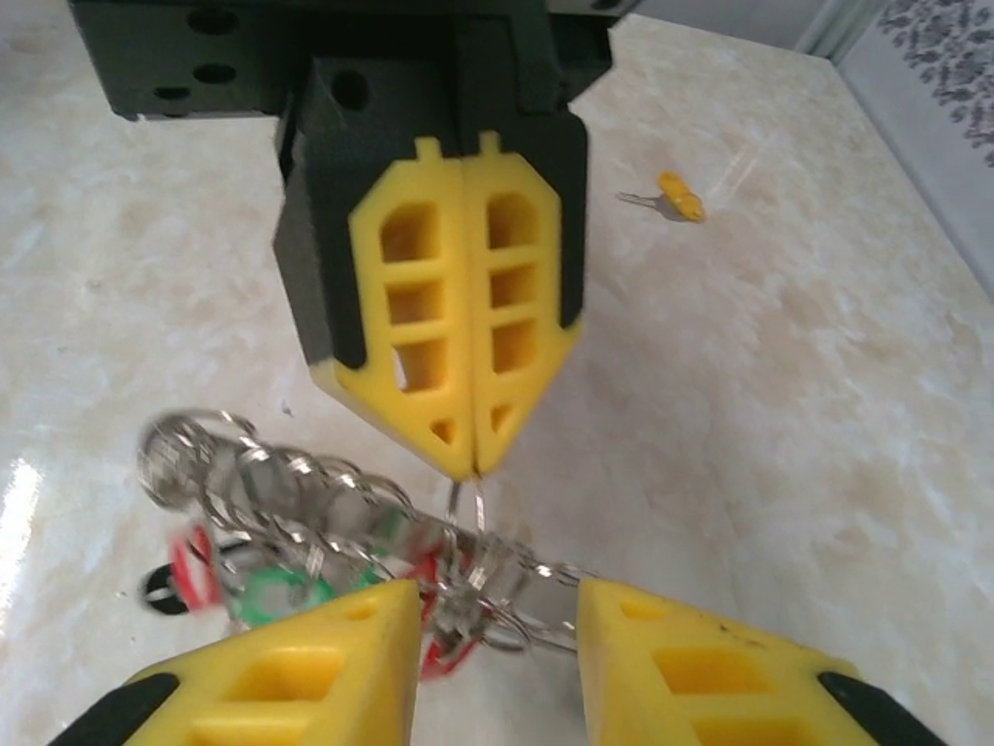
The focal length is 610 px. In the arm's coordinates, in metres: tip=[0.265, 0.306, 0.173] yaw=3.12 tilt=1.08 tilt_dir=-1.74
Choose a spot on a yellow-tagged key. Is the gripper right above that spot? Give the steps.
Yellow-tagged key: at (679, 195)
Spot straight below the gripper: (377, 721)
Error right in the picture: about 0.176 m
Error up in the picture: about 0.334 m
Picture right, in the arm's axes = (cos(yaw), sin(yaw)) = (cos(3.12), sin(3.12)) = (-1.000, 0.022)
Picture up, in the arm's axes = (-sin(yaw), cos(yaw)) = (-0.022, -1.000)
Move = error right * picture right + error up * picture up = 0.176 * (-1.000, 0.022) + 0.334 * (-0.022, -1.000) = (-0.183, -0.330) m
New position = tip + move = (0.265, 0.306) + (-0.183, -0.330) = (0.082, -0.024) m
Length of the move = sqrt((-0.183)^2 + (-0.330)^2) = 0.377 m
Lined up (within 0.02 m)? 0.377 >= 0.02, so no
